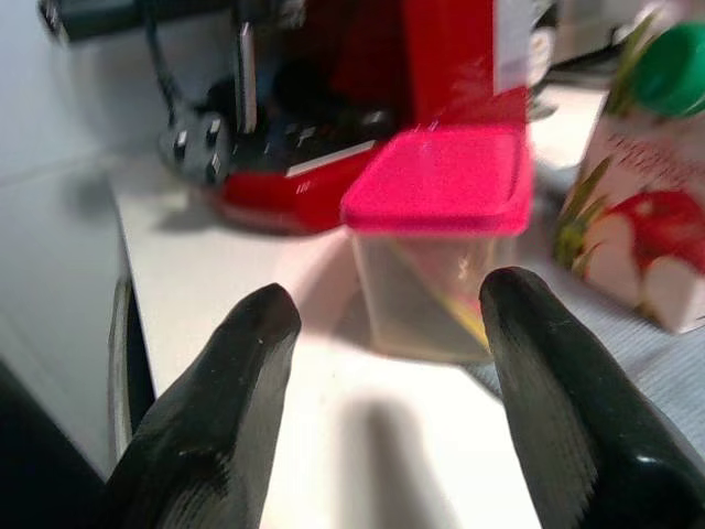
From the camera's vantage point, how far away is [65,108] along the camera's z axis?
1.263 feet

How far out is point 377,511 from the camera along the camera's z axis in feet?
0.439

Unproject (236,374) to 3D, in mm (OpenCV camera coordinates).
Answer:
(-18, 16, 68)

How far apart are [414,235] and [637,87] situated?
3.83 inches

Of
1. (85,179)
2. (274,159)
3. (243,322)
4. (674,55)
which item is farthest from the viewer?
(85,179)

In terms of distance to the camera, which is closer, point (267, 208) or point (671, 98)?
point (671, 98)

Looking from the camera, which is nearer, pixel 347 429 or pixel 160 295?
pixel 347 429

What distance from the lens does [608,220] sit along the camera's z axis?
0.183 m

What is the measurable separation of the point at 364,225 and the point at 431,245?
2.4 cm

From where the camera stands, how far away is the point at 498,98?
0.317 m

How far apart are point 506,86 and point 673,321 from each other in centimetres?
21.2

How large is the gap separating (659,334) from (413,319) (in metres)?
0.092

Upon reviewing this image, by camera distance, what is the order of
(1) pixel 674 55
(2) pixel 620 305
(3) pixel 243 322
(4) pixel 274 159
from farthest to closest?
(4) pixel 274 159 > (2) pixel 620 305 > (1) pixel 674 55 > (3) pixel 243 322

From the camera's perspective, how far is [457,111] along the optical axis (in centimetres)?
30.7

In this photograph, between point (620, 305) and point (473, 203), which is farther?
point (620, 305)

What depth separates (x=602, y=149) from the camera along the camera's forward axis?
0.599 ft

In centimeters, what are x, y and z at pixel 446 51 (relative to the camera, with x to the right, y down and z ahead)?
(5.8, -13.7, 28.3)

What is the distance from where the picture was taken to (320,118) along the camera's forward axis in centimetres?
36.1

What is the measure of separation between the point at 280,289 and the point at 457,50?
9.69 inches

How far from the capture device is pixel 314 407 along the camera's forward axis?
17.2cm

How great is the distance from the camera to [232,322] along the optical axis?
8.4 cm

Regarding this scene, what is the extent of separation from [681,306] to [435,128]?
193 mm

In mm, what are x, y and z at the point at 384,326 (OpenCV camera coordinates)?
(12, 24, 179)
